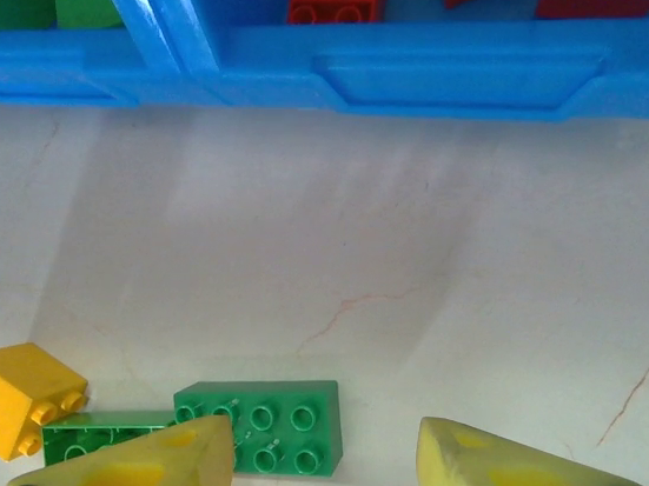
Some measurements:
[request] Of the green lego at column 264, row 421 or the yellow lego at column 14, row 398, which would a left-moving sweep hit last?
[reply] the yellow lego
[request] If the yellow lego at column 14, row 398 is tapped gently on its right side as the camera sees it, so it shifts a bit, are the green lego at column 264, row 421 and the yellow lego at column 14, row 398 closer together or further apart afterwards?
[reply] further apart
